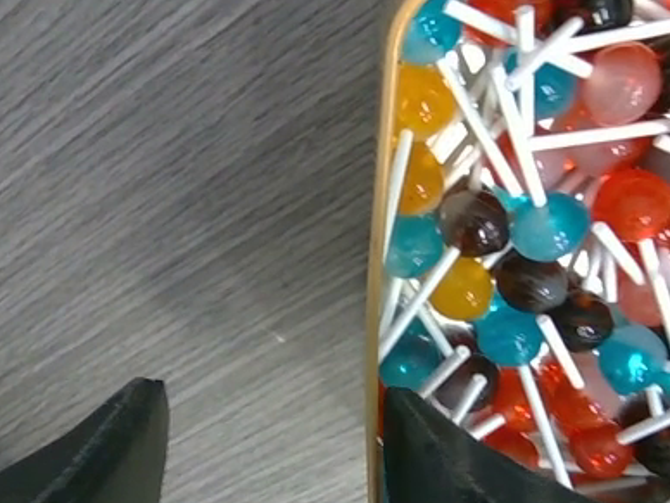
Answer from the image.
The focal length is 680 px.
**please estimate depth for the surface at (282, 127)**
15.0 cm

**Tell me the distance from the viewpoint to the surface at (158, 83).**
14.7 cm

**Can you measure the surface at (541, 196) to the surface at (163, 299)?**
9.0 cm

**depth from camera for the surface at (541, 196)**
13.6 cm

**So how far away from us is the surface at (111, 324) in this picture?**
16.7 cm

